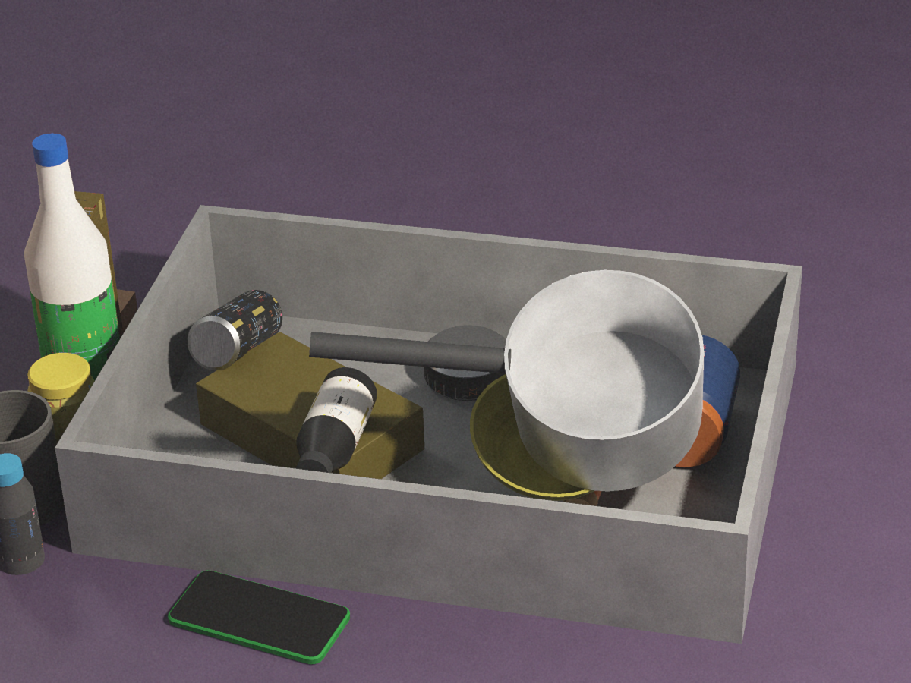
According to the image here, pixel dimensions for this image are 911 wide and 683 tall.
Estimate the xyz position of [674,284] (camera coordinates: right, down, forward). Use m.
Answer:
(0.211, -0.054, 2.232)

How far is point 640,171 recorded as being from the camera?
257.8cm

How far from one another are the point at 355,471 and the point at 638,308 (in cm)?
29.8

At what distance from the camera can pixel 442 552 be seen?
6.475ft

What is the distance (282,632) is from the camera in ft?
6.470

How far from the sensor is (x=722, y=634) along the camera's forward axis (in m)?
1.954

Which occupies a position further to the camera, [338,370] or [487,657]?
[338,370]

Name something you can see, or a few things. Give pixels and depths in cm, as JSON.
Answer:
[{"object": "pot", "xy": [581, 376], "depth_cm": 207.2}, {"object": "bottle", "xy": [335, 420], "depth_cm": 205.0}]

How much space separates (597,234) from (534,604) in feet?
1.980

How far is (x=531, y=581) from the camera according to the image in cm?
197.0

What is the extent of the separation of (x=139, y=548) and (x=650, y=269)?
55.8cm

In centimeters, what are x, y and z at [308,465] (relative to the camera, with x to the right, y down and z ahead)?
(-12.8, 10.8, 202.2)

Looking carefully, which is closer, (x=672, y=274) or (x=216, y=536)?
(x=216, y=536)

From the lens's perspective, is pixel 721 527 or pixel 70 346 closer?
pixel 721 527

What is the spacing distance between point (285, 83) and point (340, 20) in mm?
169

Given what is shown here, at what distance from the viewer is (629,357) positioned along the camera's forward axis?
2.078m

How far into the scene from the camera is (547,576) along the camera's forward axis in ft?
6.437

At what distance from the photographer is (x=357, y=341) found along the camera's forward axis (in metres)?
1.980
